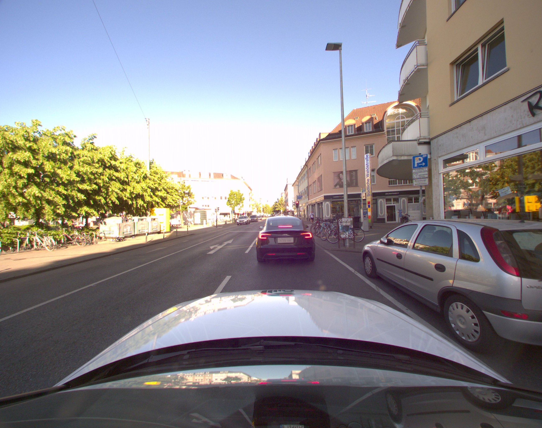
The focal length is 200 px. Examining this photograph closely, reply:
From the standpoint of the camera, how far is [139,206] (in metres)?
18.4

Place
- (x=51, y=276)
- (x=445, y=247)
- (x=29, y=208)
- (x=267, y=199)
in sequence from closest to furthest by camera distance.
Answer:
(x=445, y=247) < (x=51, y=276) < (x=29, y=208) < (x=267, y=199)

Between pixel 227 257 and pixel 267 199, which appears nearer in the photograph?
pixel 227 257

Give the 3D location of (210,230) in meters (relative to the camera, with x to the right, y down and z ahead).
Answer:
(-7.77, 2.09, 24.57)

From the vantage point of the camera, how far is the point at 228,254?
25.9 feet

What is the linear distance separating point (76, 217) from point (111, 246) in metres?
3.40

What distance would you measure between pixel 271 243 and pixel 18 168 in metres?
13.0

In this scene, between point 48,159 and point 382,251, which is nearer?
point 382,251

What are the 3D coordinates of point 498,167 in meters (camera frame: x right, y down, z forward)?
(12.04, -2.41, 10.92)

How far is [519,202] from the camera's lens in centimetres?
563

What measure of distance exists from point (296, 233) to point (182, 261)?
4.05 metres

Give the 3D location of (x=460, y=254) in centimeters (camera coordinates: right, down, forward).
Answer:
(224, 50, 244)

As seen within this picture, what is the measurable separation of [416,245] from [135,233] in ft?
59.4

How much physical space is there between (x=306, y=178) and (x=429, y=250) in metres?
39.4

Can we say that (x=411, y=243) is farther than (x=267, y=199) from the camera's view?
No

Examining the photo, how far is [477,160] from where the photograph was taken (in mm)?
6648

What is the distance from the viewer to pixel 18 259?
840cm

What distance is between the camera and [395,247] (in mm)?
3669

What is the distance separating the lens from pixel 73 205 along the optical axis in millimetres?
12571

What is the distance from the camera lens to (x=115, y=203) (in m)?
14.4

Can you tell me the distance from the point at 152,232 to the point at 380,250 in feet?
61.2

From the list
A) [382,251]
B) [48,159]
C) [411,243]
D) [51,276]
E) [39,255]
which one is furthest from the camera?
[48,159]

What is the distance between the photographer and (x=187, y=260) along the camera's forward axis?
698 cm
